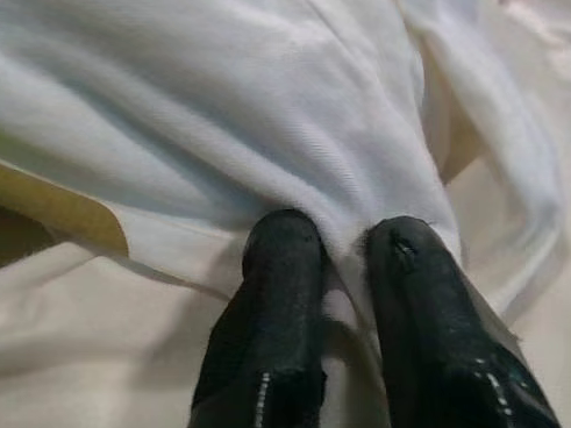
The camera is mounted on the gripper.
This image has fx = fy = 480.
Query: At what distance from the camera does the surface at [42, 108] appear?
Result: 4 inches
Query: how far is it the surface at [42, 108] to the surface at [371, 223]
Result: 3 inches
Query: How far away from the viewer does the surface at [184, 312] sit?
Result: 4 inches
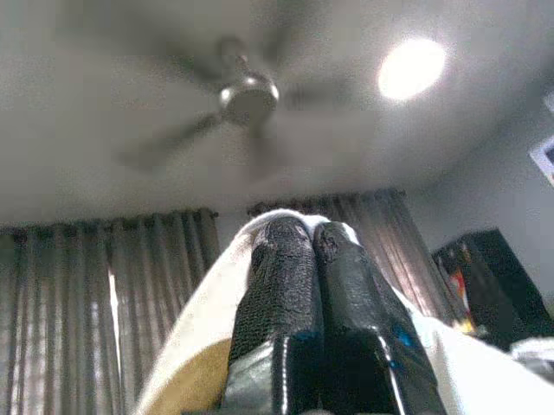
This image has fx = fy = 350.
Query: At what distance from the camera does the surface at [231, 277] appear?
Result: 4 inches
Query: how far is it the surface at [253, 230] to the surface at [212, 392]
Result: 2 inches
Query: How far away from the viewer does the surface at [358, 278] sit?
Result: 3 inches
